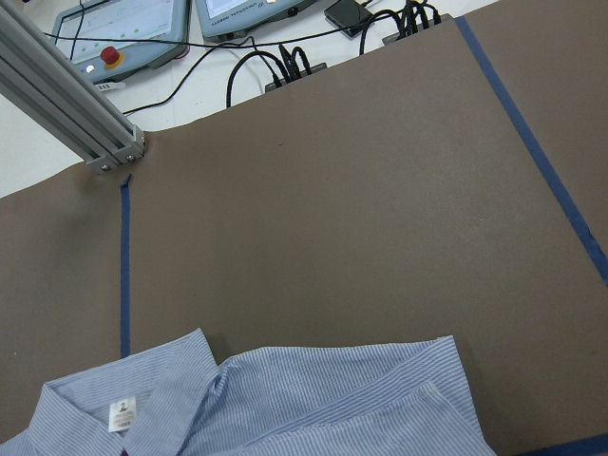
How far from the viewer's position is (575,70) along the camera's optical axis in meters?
0.394

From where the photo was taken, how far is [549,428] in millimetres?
283

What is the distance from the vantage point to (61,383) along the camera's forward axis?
1.321ft

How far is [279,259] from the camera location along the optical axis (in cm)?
39.8

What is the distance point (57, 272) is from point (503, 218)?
17.55 inches

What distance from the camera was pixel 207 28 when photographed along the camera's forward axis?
71.4cm

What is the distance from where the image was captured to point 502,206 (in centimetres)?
35.8

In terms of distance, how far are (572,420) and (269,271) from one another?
0.817 feet

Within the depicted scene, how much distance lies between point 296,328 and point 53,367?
9.64 inches

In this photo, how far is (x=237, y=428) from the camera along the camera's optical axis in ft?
1.120

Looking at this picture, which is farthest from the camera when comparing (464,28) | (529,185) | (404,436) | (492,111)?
(464,28)

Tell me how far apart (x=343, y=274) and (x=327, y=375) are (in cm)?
8.4

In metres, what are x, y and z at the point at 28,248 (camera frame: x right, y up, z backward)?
(-0.315, -0.025, -0.500)

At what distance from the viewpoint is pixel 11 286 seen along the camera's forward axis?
0.482 metres

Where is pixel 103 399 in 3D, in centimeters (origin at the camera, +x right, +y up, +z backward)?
(-17.7, -15.2, -38.4)

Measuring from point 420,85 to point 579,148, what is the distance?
0.156m

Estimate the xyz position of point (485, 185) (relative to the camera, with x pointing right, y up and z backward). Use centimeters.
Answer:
(15.2, 3.4, -37.0)

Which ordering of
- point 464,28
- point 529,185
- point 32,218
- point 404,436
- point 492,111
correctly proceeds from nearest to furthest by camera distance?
point 404,436 → point 529,185 → point 492,111 → point 464,28 → point 32,218

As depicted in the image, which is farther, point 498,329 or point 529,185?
point 529,185

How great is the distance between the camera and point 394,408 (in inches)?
12.20

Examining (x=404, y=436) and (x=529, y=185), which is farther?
(x=529, y=185)

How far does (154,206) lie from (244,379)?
219mm

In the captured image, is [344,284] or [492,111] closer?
[344,284]
